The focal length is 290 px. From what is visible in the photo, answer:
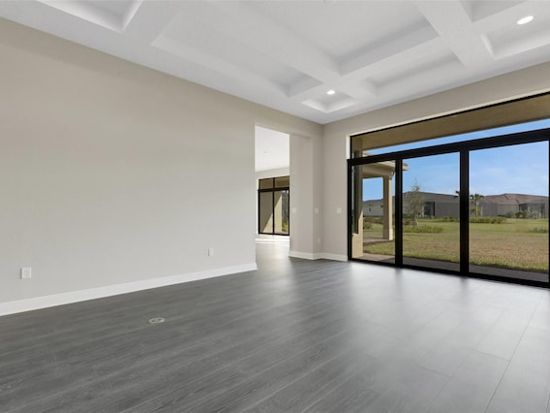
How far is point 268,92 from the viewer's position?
5116 mm

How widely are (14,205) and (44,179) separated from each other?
1.31 feet

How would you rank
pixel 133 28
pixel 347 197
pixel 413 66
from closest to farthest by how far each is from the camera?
pixel 133 28, pixel 413 66, pixel 347 197

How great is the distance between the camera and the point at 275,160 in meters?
11.3

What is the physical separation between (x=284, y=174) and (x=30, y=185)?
10.2 meters

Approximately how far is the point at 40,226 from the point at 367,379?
3.81m

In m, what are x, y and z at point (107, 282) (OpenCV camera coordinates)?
(-2.22, 1.01, 3.87)

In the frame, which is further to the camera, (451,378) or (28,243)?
(28,243)

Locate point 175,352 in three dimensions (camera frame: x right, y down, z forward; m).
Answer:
(-0.78, 1.15, 2.27)

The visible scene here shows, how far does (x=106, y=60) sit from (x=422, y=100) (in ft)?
17.0

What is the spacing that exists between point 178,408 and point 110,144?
3.50m

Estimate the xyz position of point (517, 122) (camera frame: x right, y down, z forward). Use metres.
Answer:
(3.75, -1.29, 4.37)

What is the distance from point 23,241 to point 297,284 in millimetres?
3471

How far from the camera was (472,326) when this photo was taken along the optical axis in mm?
2723

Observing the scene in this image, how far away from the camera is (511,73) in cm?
427

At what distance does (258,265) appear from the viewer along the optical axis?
19.9 feet

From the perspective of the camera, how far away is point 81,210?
3.70m

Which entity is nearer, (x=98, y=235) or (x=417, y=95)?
(x=98, y=235)

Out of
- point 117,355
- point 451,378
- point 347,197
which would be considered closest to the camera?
point 451,378

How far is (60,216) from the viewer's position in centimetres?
355

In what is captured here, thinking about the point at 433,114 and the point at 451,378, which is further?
the point at 433,114

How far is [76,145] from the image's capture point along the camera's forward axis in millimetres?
3686

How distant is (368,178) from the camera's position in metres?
6.35
